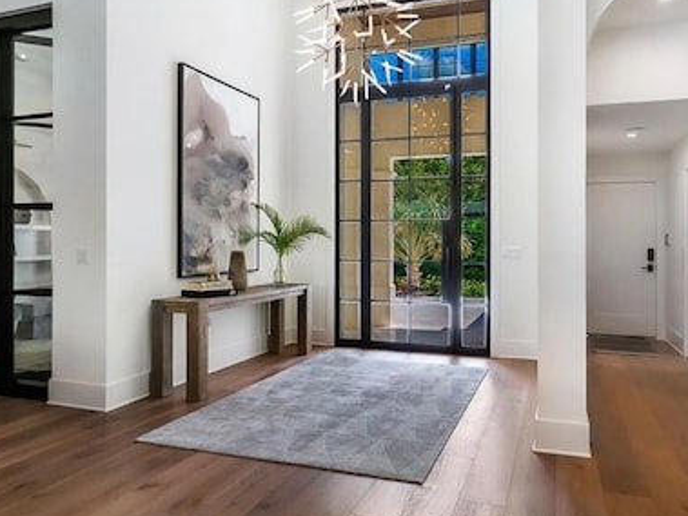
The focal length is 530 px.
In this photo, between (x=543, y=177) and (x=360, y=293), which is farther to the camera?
(x=360, y=293)

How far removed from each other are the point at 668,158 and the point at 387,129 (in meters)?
3.67

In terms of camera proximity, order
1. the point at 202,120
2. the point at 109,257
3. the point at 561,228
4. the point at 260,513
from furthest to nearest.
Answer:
1. the point at 202,120
2. the point at 109,257
3. the point at 561,228
4. the point at 260,513

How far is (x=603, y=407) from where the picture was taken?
146 inches

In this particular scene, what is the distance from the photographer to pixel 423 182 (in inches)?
227

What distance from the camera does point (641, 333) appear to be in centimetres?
672

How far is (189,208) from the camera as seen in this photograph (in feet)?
15.1

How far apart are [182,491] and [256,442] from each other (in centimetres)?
63

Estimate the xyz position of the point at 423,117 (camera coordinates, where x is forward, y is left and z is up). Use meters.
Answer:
(5.77, -0.90, 1.56)

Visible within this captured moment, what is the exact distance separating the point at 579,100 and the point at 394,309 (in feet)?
11.6

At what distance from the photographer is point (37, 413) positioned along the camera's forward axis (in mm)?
3818

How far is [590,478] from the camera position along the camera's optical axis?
2.57m

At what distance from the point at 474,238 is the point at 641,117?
6.45ft

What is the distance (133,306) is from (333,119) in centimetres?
315

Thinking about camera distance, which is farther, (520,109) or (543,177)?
(520,109)

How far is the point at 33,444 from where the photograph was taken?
10.6 feet

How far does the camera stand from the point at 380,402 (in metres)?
3.86

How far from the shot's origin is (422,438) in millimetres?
3132

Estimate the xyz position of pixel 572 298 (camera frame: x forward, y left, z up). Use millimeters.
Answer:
(2883, -1285, -227)

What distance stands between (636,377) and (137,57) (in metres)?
4.88

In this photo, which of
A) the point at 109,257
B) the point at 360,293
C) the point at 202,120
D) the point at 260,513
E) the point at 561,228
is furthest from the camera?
the point at 360,293

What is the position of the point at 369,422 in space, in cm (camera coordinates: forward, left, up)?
(342, -17, -105)

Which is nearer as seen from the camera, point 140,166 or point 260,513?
point 260,513
